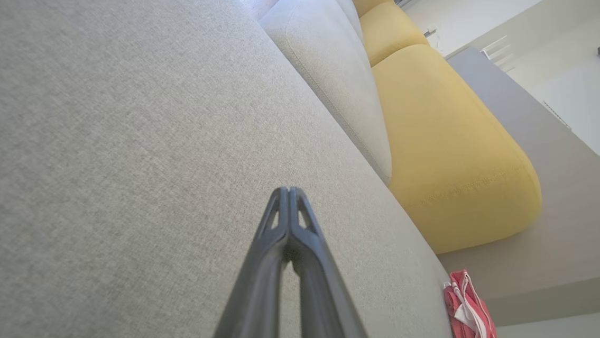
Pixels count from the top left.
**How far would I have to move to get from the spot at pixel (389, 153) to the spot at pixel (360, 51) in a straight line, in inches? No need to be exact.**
about 24 inches

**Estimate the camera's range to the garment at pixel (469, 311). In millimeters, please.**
about 454 millimeters

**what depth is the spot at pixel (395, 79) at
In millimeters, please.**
about 1321 millimeters

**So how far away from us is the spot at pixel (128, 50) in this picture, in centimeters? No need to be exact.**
about 17 centimeters

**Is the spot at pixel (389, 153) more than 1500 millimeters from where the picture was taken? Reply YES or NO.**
NO

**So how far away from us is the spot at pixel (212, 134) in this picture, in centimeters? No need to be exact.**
about 19 centimeters

